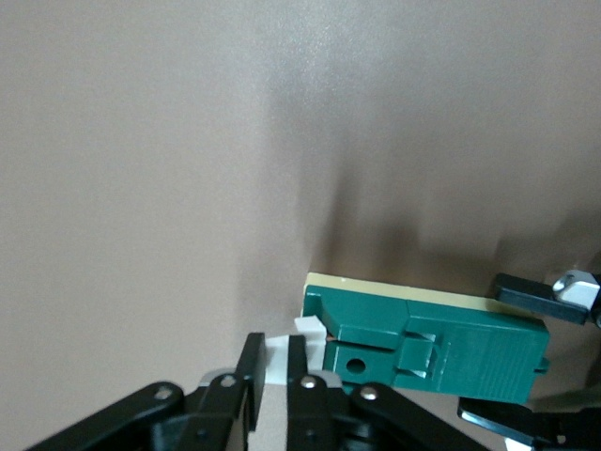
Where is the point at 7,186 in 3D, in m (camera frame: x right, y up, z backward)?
(-0.174, 0.024, -0.212)

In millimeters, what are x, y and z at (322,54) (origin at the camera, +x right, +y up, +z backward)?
(9, 82, -172)

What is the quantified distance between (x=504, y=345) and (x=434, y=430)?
10.0 centimetres

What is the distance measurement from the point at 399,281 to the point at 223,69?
14.4 centimetres

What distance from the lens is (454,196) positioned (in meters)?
0.183

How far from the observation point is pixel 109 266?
0.218 metres

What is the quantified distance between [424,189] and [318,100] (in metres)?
0.069

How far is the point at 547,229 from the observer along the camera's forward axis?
0.182 metres

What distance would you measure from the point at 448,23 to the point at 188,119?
0.133 meters

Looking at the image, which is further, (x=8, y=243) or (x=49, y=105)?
(x=8, y=243)

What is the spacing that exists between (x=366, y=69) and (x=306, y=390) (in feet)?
0.465

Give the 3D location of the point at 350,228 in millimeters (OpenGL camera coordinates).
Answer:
(25, -1, -194)

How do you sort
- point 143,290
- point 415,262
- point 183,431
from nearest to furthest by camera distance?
point 183,431, point 415,262, point 143,290

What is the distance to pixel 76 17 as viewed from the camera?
181mm

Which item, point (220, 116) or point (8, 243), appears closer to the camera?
point (220, 116)

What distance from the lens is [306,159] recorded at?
187mm

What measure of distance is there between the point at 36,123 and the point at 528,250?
10.77 inches

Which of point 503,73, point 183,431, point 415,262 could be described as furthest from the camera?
point 415,262

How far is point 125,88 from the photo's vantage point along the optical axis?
0.188m

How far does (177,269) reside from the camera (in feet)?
0.699

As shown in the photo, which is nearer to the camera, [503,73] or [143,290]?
[503,73]

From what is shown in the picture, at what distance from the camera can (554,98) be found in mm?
165

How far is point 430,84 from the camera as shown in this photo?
0.557 feet
